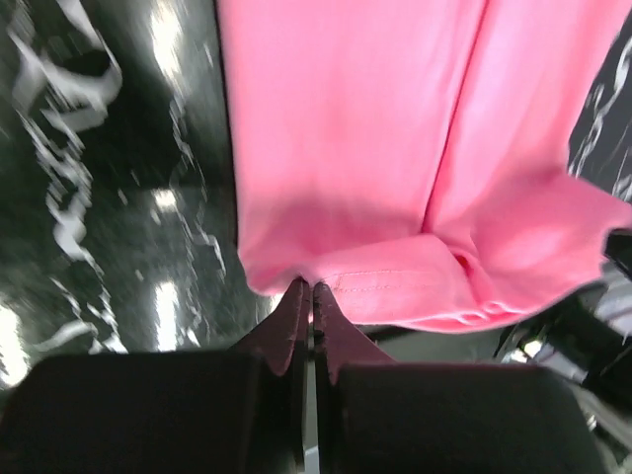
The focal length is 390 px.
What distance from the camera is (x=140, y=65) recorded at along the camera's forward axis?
0.413 ft

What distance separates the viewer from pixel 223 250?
7.21 inches

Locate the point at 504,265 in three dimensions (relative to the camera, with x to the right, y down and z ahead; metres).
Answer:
(0.110, 0.014, 0.226)

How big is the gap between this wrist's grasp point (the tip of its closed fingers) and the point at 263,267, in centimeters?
4.3

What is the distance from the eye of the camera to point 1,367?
0.161 meters

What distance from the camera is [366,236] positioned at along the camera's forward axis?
0.212 m

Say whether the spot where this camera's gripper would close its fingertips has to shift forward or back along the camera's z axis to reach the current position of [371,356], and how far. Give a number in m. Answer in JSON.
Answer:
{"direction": "back", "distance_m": 0.069}

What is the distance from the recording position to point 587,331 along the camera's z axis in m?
0.424

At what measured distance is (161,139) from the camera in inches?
5.59

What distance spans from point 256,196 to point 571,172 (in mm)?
266

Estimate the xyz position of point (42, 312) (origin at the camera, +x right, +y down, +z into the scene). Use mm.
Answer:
(-112, 29, 156)

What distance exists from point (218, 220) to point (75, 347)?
0.087m

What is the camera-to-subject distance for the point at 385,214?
214mm

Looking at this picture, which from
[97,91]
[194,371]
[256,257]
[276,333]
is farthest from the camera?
[256,257]

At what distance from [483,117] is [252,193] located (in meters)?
0.134

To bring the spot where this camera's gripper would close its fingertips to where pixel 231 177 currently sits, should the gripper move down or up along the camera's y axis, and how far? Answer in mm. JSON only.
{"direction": "up", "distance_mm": 46}

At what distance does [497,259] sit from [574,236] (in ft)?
0.138

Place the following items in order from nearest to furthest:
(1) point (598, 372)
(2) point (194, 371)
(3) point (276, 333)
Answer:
(2) point (194, 371) → (3) point (276, 333) → (1) point (598, 372)

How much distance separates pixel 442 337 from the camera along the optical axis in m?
0.352

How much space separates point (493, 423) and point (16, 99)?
147 millimetres

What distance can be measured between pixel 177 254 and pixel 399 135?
12.1 centimetres

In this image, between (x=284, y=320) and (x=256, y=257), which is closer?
(x=284, y=320)

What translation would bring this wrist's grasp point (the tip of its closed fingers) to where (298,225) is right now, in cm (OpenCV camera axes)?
(-0.7, -2.7, 3.9)

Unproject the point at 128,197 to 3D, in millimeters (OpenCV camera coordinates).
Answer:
(-73, -16, 148)

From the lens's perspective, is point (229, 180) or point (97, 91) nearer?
point (97, 91)

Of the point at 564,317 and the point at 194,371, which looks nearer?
the point at 194,371

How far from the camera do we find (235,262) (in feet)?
0.624
